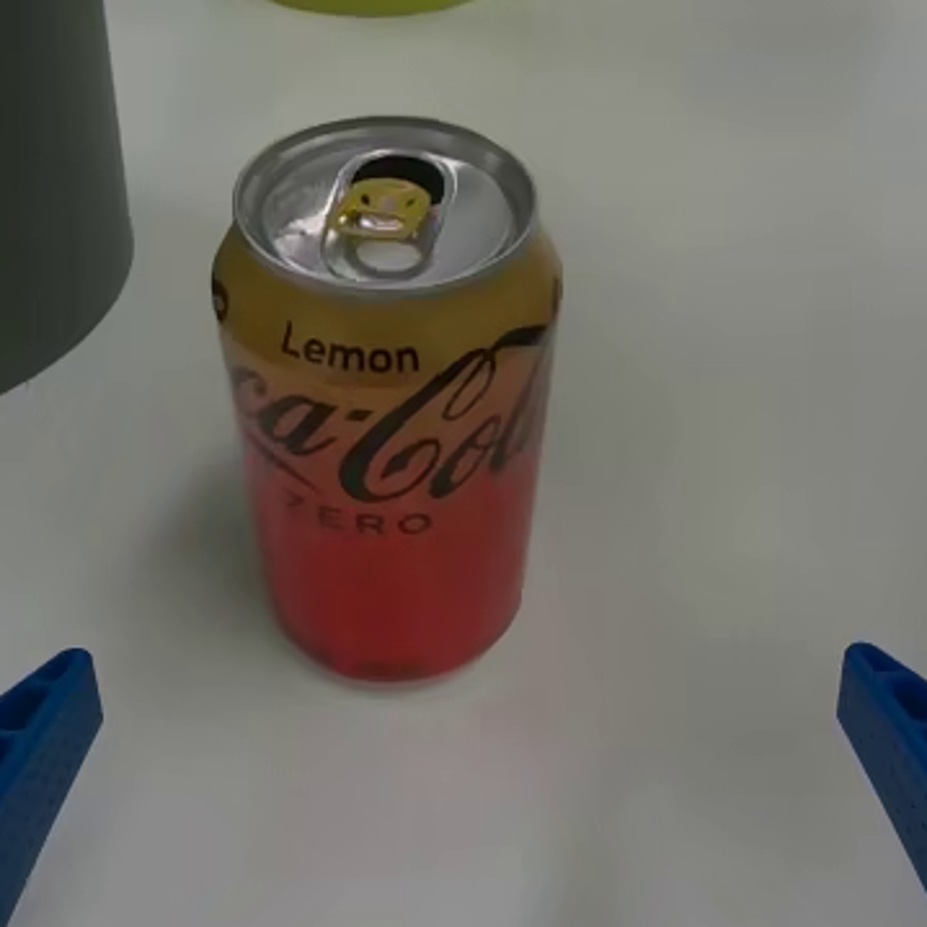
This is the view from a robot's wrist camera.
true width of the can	2.4 in
